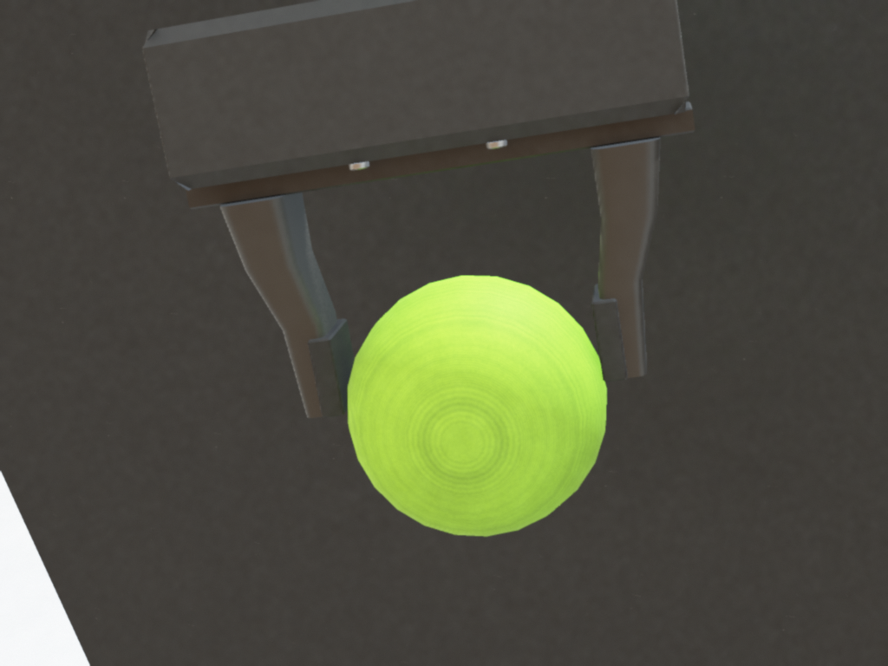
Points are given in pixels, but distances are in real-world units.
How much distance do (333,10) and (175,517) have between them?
0.403m

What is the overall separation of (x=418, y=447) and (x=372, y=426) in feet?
0.046

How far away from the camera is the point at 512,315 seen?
1.158ft

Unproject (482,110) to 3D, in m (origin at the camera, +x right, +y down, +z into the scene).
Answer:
(0.009, -0.052, 0.342)

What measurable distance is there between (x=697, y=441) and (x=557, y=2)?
0.240 metres

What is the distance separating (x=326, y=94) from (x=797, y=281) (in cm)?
19.9

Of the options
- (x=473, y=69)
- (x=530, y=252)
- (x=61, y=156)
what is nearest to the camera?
(x=473, y=69)

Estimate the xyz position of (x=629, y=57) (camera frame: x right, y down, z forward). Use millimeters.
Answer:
(43, -63, 334)

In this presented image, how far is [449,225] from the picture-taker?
0.528 m

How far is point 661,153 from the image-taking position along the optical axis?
474 millimetres

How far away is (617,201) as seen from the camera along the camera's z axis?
0.351m

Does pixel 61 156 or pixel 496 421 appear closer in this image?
pixel 496 421

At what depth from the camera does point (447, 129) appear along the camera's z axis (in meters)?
0.344

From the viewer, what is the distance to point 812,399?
501 mm

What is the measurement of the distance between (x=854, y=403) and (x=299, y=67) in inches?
9.64

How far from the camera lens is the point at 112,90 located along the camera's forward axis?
564mm

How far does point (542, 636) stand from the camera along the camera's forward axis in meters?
0.627

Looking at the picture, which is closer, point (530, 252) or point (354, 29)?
point (354, 29)

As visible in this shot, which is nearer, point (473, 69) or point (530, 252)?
point (473, 69)

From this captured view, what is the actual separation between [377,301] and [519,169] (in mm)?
92

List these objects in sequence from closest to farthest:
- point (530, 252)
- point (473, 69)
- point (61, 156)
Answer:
point (473, 69) < point (530, 252) < point (61, 156)

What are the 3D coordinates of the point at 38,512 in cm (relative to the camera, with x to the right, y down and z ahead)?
(-20.7, 9.2, 74.3)

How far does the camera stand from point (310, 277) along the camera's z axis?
1.233 feet
